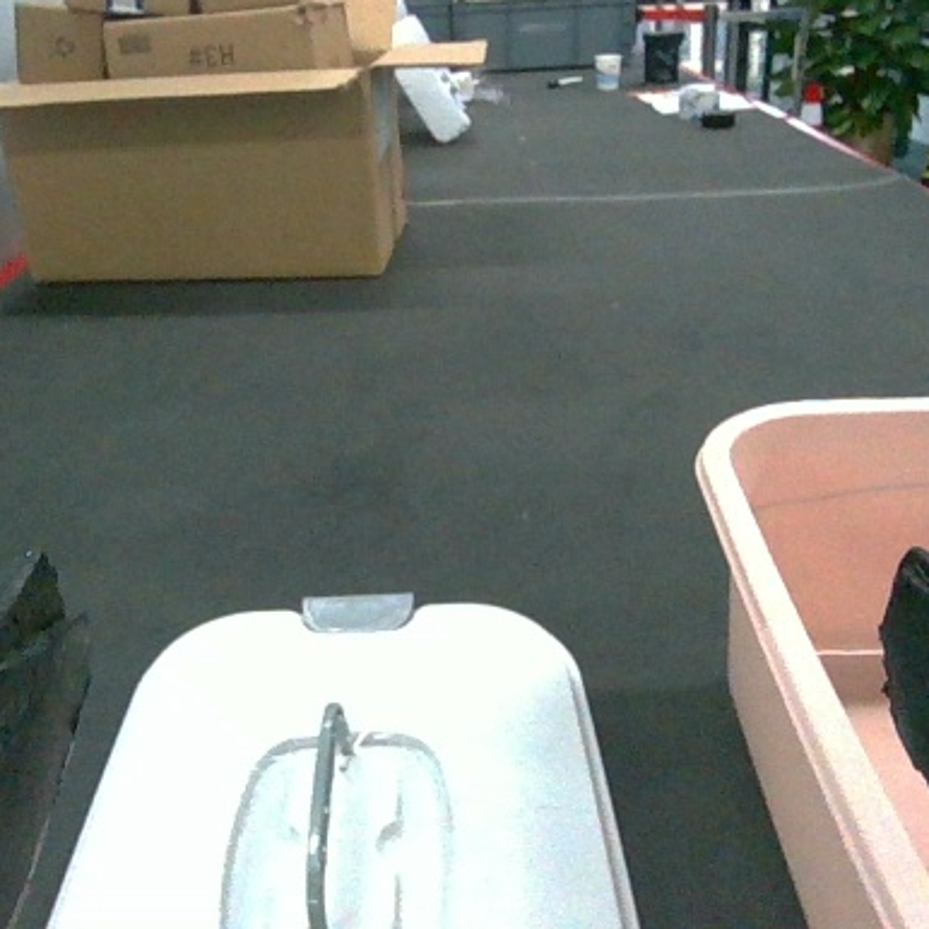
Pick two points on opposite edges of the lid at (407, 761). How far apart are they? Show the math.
Real size ≈ 23.9 cm
Edge pixels: (109, 761), (602, 761)
Size in pixels = 602 − 109 = 493 px
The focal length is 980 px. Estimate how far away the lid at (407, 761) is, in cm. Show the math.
Distance from the camera = focal length × real size / size in pixels = 980 × 23.9 / 493 = 47.5 cm
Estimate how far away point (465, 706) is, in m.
0.491
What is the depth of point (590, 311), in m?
1.037
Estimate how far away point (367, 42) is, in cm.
130.4
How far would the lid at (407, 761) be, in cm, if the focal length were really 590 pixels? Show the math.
Distance from the camera = focal length × real size / size in pixels = 590 × 23.9 / 493 = 28.6 cm
